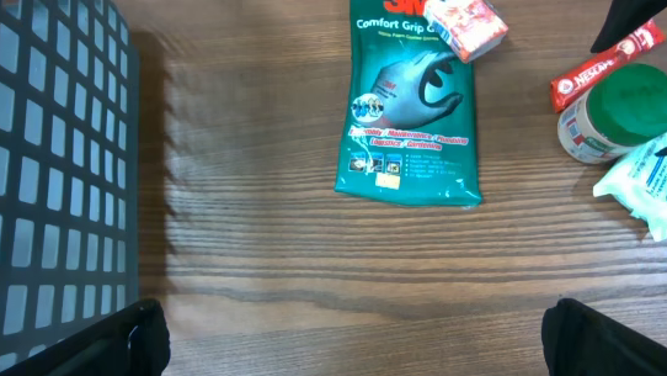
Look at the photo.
Does the jar lie closer than 60 centimetres to the tips of the claw?
yes

Compute the x-y correction (gripper frame, no approach) needed to point the gripper at the grey basket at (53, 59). Use cm.
Move 20.6 centimetres to the left and 2.7 centimetres up.

tool tip to the red packet at (575, 83), distance please
Use cm.
The fingertips are 40.0 centimetres from the red packet at (575, 83).

how far forward must the claw go to be level with the grey basket
Use cm.
About 20.1 centimetres along the axis.

